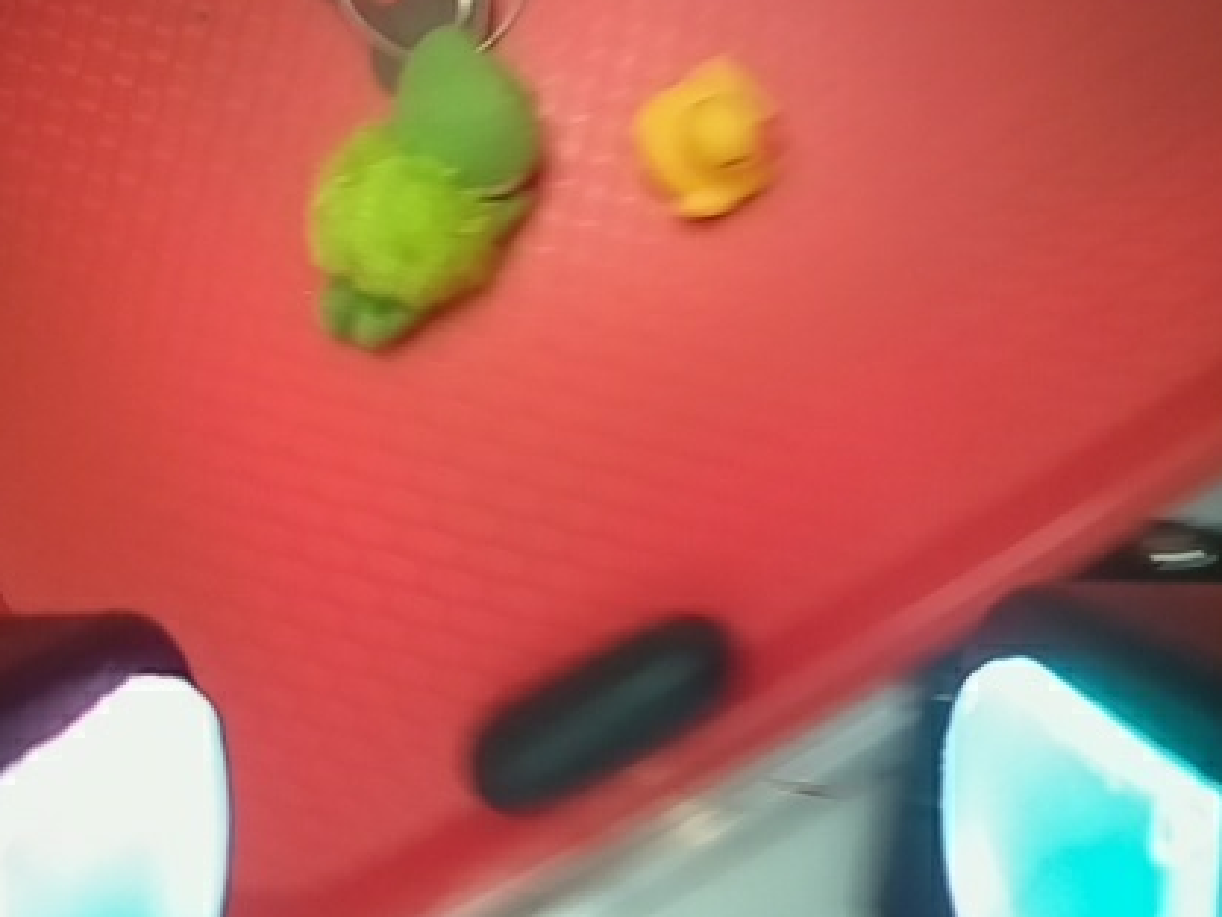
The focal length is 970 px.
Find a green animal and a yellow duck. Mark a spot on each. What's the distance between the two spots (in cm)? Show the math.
Green animal: pixel (421, 198), depth ≈ 21.1 cm
Yellow duck: pixel (703, 130), depth ≈ 21.5 cm
Gap in the image plane ≈ 6.4 cm
Depth gap = 21.5 - 21.1 = 0.4 cm
Distance = √(gap in the image plane² + depth gap²) = √(6.4² + 0.4²) = 6.4 cm
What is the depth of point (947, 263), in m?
0.235
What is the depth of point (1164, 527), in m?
0.226
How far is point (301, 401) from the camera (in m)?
0.247
